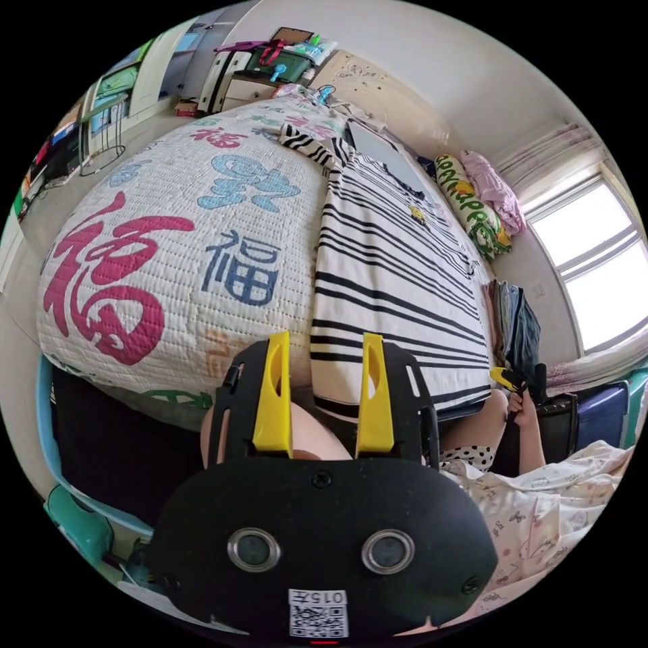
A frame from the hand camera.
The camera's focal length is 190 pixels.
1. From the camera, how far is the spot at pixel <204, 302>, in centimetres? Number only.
25.0
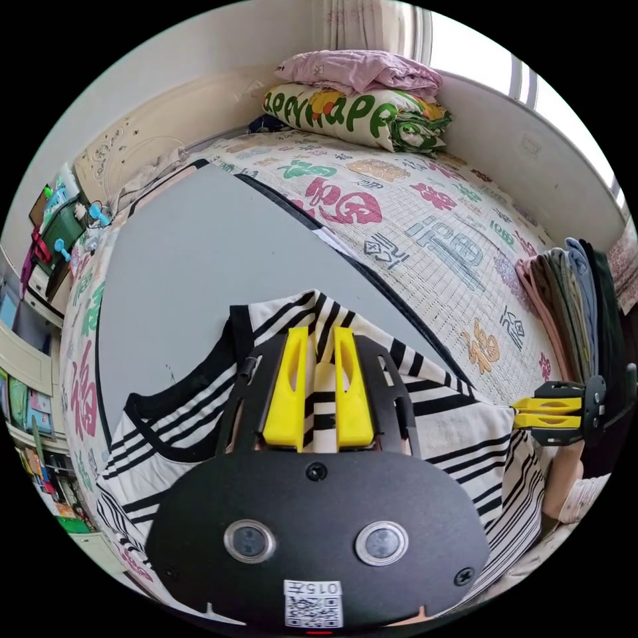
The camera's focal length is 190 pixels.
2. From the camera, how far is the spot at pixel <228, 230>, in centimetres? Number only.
43.0
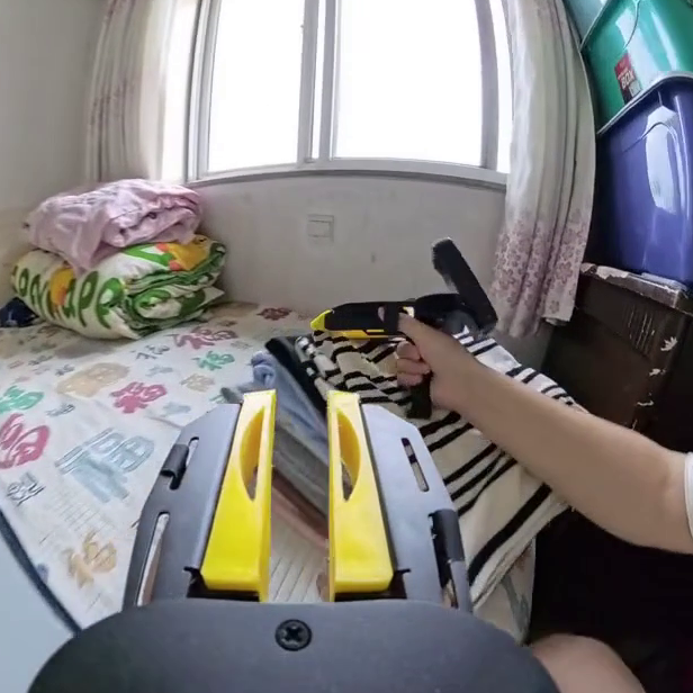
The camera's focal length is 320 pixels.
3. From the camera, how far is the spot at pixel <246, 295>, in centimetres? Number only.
204.0
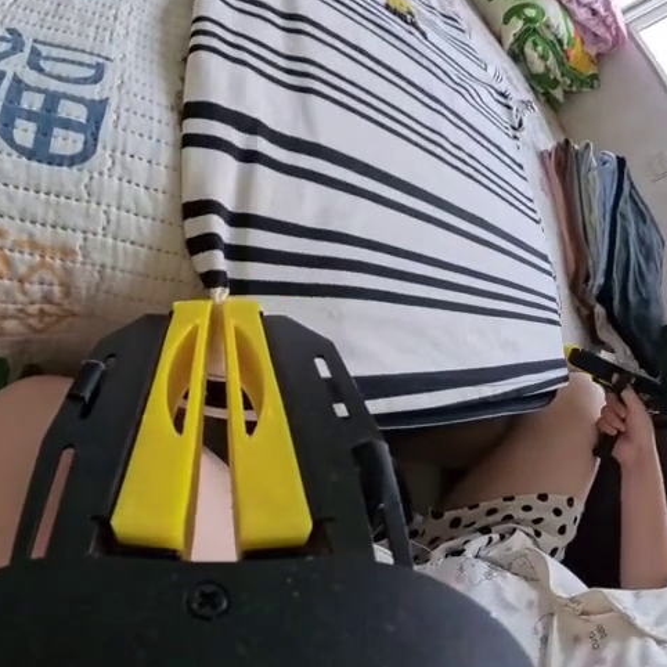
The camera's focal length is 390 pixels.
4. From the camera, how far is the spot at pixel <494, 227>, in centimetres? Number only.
68.5
